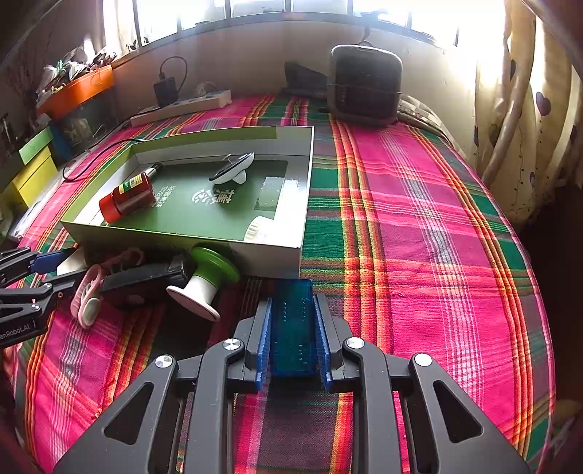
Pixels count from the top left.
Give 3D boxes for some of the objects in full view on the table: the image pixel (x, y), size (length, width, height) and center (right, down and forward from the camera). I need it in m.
- green and white spool: [213, 270], [0.032, 0.028, 0.031], [-0.046, 0.030, 0.117] m

